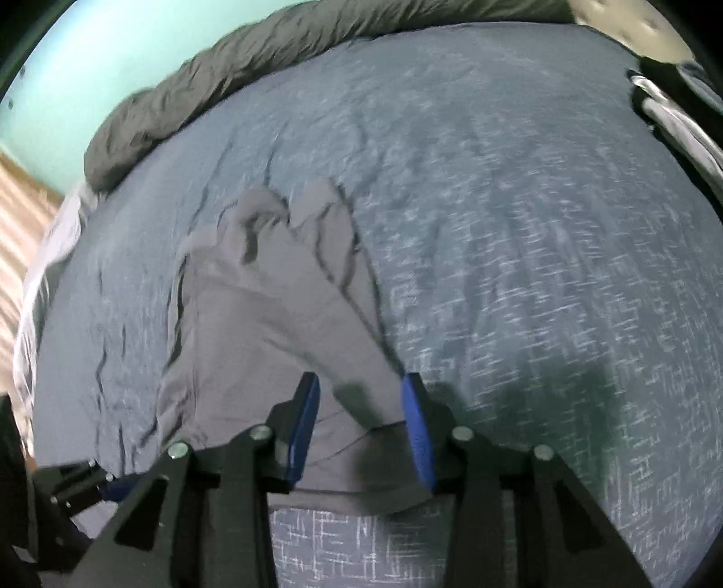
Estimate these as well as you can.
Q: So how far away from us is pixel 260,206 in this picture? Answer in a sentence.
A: The range from the camera to pixel 260,206 is 9.6 inches.
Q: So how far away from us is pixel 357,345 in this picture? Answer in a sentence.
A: The range from the camera to pixel 357,345 is 6.4 inches.
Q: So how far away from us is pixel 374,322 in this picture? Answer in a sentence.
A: The range from the camera to pixel 374,322 is 6.5 inches.
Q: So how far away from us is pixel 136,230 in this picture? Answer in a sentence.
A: The range from the camera to pixel 136,230 is 14.5 inches.
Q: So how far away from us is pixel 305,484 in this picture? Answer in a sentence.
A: The range from the camera to pixel 305,484 is 5.5 inches.
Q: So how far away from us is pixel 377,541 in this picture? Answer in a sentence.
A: The range from the camera to pixel 377,541 is 4.4 inches.
